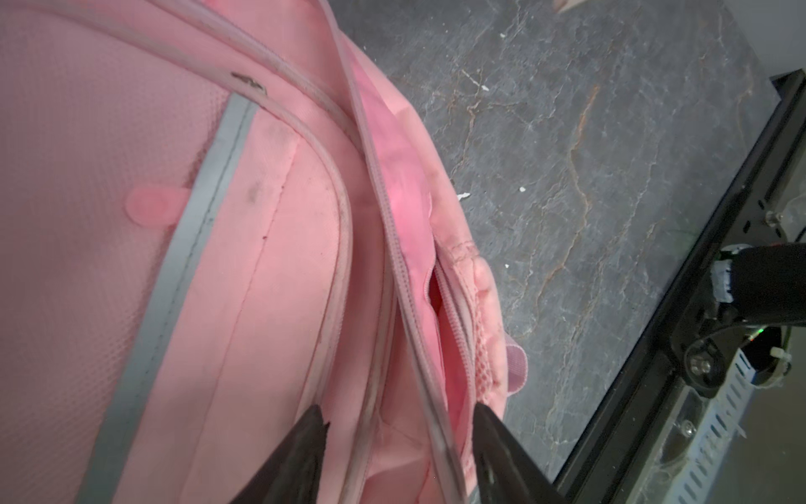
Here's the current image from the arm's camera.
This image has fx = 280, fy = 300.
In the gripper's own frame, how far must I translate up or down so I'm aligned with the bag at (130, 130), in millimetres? up: 80 millimetres
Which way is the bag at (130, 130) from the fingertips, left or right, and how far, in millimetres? left: 90 millimetres
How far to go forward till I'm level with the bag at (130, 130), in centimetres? ~4.3 centimetres
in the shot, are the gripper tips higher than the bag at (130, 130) no
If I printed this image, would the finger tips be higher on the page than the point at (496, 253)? no
